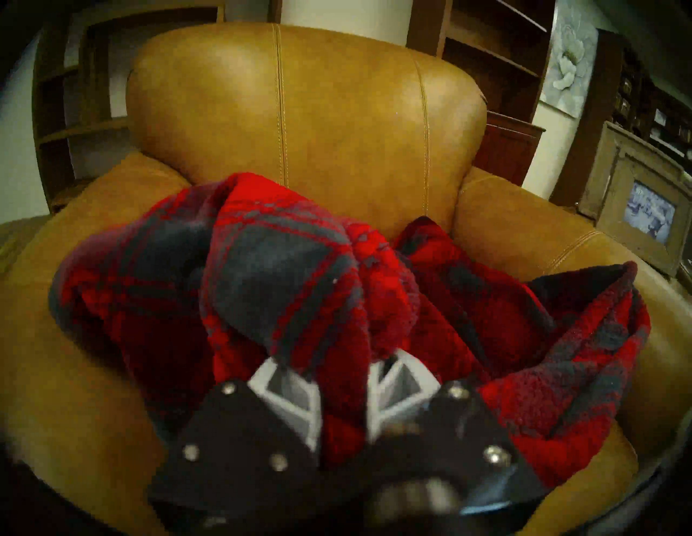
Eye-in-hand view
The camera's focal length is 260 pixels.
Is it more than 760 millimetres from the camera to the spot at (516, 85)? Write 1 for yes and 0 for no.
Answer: 1
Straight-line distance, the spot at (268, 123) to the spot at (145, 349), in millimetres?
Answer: 395
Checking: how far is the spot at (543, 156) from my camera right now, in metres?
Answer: 2.225
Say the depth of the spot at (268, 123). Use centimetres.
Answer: 41.0
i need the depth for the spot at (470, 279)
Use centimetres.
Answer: 34.1
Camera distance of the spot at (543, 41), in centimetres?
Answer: 125.6
